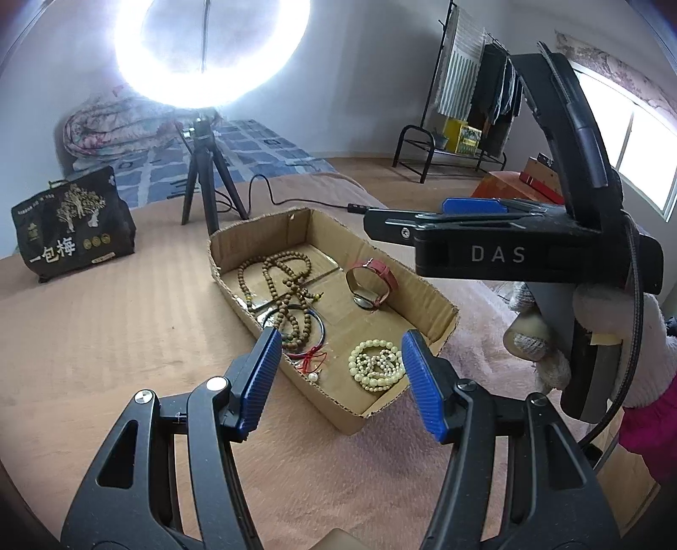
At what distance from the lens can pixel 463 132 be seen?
178.2cm

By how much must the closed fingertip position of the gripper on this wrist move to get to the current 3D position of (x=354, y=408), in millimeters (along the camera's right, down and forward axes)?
(14, 95, 85)

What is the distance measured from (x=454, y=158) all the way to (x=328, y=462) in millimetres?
2826

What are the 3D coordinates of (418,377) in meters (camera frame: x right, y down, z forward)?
(0.030, 0.042, 0.089)

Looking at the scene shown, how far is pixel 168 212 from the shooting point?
42.2 cm

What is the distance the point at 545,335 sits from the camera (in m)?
0.10

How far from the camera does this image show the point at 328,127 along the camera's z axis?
170.4cm

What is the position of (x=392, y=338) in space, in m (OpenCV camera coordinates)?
(0.060, 0.082, 0.285)

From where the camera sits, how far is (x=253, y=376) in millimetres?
83

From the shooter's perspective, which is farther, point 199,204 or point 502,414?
point 199,204

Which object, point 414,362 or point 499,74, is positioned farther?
point 499,74

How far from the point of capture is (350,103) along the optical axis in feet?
5.40

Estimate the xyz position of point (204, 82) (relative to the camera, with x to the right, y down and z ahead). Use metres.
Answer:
(-0.171, -0.234, 0.235)

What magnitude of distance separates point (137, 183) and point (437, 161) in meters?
2.42

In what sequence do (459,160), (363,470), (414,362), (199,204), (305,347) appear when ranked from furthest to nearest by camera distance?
1. (459,160)
2. (199,204)
3. (305,347)
4. (363,470)
5. (414,362)

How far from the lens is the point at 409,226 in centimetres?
12.3

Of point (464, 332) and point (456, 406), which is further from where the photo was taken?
point (464, 332)

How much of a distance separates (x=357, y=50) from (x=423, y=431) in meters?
2.04

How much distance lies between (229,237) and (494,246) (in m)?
0.30

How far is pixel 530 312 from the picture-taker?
0.365 feet

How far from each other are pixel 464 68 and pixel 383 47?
0.65 meters

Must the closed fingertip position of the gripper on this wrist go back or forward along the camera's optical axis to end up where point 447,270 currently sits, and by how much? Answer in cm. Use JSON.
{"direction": "back", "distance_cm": 4.3}

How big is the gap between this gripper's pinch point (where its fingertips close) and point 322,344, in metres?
0.15

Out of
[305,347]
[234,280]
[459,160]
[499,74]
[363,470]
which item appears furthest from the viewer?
[459,160]

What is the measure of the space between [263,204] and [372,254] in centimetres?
27.3

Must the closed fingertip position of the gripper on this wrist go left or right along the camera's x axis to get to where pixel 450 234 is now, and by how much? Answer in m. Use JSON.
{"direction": "right", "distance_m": 0.039}

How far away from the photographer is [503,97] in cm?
152.8
